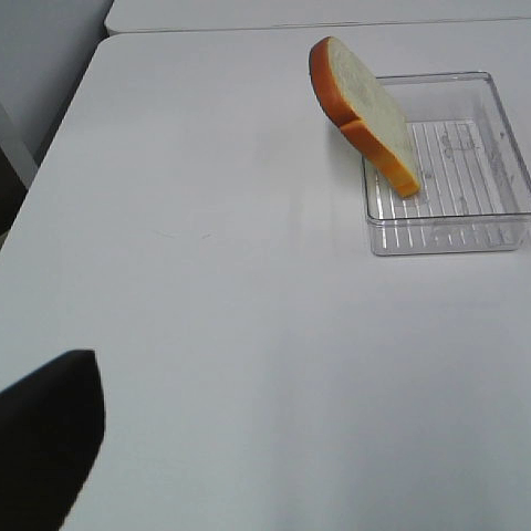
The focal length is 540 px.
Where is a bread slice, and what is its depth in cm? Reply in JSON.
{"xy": [351, 94], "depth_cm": 43.5}
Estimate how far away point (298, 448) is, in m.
0.352
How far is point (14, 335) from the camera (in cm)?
41.7
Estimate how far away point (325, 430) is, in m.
0.359
